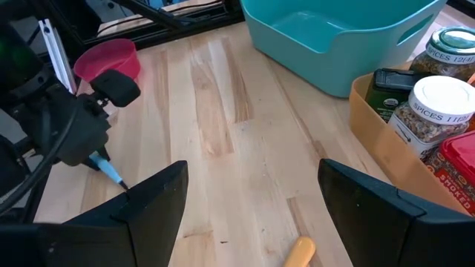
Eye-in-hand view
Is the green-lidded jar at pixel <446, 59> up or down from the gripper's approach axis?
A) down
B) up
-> B
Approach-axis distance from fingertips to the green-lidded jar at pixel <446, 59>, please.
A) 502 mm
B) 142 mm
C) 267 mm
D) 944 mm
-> B
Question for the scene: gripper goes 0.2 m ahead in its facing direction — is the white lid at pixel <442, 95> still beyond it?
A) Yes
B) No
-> B
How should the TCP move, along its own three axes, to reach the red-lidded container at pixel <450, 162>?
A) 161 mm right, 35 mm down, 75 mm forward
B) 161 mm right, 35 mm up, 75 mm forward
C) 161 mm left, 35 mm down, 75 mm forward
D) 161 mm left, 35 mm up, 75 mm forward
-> A
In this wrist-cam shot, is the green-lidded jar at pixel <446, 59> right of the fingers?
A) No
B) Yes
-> B
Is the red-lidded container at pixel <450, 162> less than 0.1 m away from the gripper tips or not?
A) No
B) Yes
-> A
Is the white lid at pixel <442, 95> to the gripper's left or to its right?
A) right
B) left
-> A
